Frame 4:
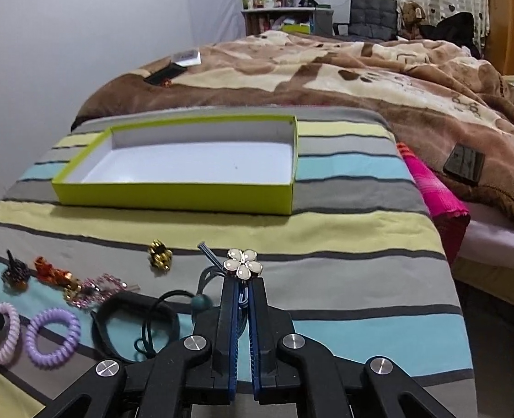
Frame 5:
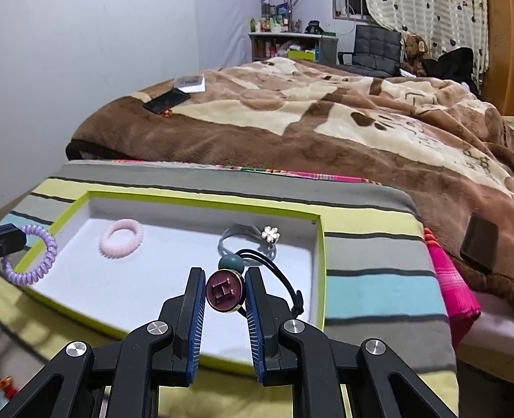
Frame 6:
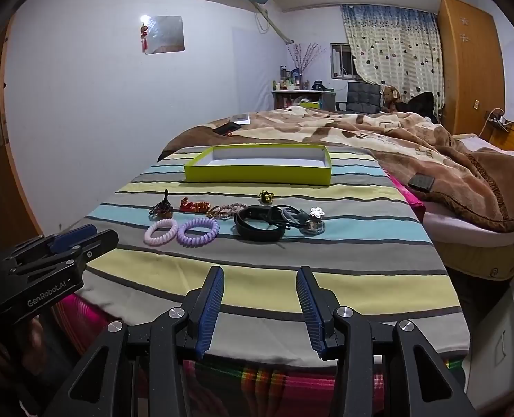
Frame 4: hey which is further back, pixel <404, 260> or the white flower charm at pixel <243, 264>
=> pixel <404, 260>
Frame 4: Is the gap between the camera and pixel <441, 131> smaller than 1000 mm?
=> yes
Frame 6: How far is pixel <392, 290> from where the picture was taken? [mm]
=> ~161 mm
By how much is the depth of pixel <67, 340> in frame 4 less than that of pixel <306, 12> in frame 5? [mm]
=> 1964 mm
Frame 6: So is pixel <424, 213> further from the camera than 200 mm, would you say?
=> yes
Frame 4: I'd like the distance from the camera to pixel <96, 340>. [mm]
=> ~150 mm
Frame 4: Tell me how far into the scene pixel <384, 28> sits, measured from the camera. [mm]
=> ~1842 mm
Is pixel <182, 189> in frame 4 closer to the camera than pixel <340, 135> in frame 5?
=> yes
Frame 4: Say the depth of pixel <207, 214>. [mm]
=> ~258 mm
